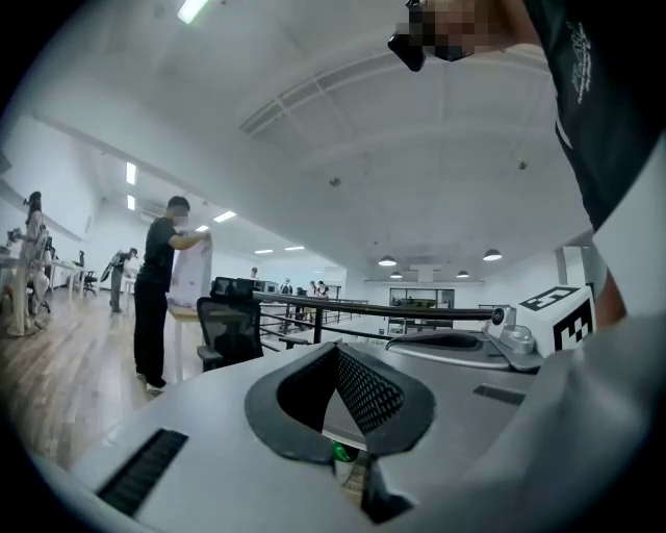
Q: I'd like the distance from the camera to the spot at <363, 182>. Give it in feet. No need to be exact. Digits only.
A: 11
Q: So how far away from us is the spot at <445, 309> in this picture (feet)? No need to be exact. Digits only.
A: 3
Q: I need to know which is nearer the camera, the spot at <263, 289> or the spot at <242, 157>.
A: spot at <242, 157>
